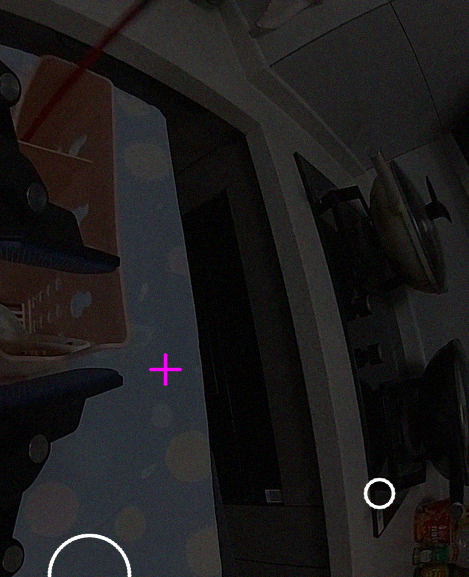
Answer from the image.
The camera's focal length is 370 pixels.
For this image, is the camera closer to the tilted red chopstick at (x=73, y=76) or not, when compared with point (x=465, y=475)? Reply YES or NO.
YES

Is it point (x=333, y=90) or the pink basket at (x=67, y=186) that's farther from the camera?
Point (x=333, y=90) lies farther out.

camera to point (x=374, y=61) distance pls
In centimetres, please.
About 68.5 centimetres from the camera.

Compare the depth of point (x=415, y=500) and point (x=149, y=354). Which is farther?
Point (x=415, y=500), I'd say.

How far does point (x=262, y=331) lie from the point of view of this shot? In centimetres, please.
About 62.0 centimetres.

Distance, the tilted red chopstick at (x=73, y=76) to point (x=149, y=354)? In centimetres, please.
That's roughly 25.9 centimetres.

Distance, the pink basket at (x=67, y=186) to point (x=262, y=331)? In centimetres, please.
I'd say 44.3 centimetres.

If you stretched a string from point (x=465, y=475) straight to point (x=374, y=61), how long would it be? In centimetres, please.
I'd say 87.4 centimetres.

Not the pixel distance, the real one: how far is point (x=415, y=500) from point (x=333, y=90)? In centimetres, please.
Close to 103.2 centimetres.

